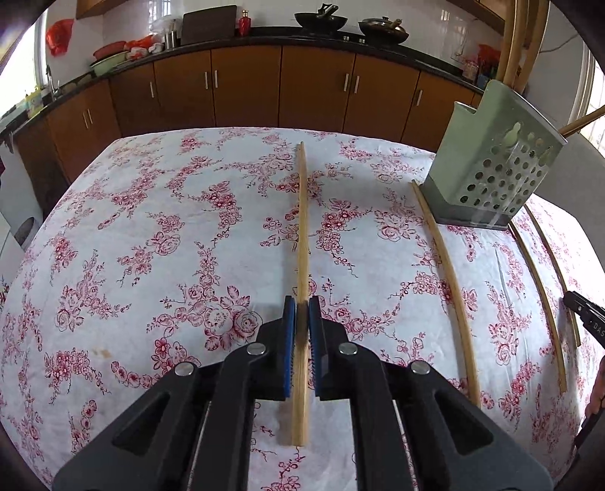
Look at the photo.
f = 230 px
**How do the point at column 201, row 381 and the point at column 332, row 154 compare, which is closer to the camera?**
the point at column 201, row 381

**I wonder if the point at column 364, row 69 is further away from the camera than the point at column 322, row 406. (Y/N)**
Y

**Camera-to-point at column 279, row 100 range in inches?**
approx. 43.1 inches

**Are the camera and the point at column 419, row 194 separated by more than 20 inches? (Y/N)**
N

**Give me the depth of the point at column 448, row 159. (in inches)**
approx. 6.6 inches

